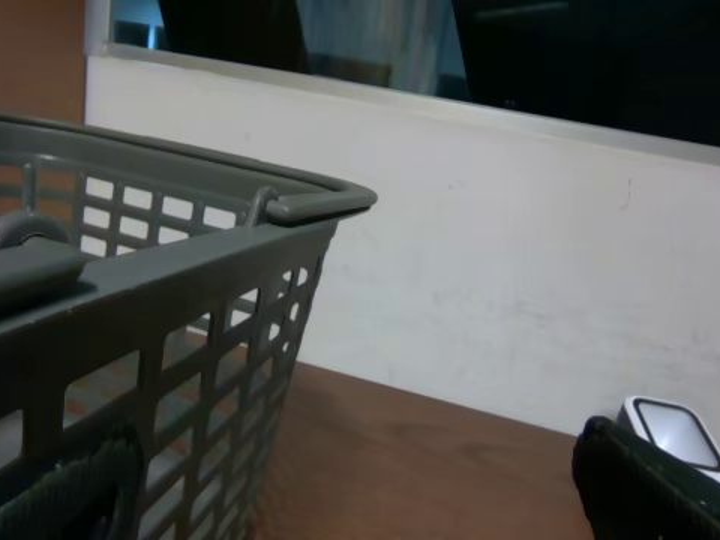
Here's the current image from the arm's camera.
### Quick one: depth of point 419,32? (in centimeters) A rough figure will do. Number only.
60

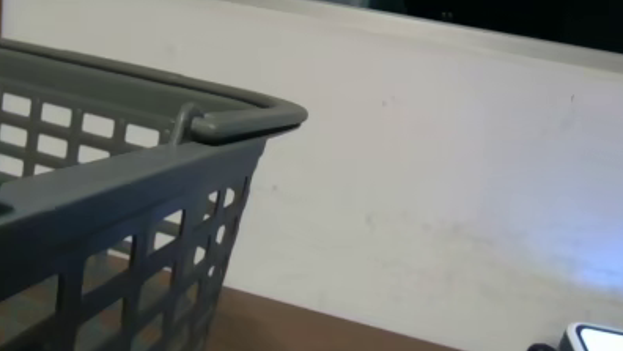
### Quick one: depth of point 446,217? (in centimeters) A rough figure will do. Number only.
61

